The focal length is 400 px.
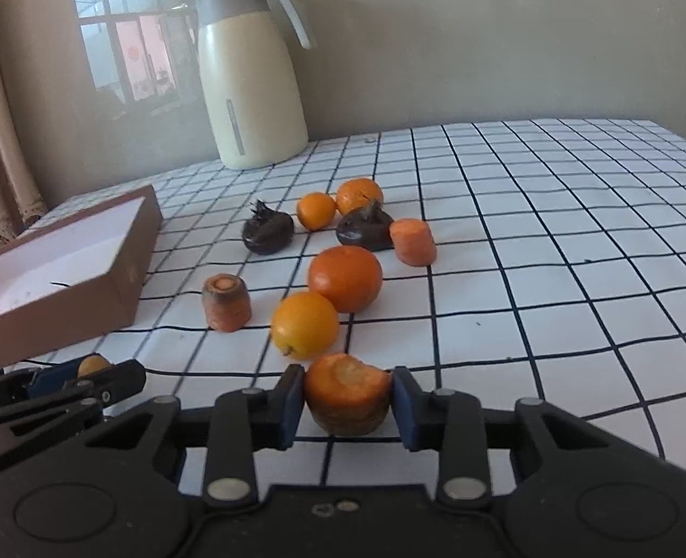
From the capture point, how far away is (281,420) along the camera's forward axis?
9.3 cm

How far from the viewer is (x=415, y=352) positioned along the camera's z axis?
0.200 m

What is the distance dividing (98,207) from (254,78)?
255 millimetres

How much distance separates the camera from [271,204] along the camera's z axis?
1.349ft

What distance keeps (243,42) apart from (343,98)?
0.620 feet

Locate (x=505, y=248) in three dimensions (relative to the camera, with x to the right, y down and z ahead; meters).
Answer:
(0.114, -0.021, 0.264)

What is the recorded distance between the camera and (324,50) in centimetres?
53.7

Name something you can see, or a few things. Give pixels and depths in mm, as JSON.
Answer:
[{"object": "short carrot chunk", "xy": [347, 396], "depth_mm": 121}, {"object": "box", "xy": [47, 280], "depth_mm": 365}]

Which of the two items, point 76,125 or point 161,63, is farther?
point 76,125

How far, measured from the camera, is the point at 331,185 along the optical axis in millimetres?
423

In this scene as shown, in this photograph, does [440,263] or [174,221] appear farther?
[174,221]

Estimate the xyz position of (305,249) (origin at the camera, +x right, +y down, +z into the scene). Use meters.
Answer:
(-0.030, -0.023, 0.313)

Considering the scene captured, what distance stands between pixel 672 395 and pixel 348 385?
153 mm

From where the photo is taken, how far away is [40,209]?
70.4cm

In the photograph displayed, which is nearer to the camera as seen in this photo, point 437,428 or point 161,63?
point 437,428

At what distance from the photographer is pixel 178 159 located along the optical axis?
2.170ft

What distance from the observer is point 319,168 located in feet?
1.584

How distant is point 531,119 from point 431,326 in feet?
1.653
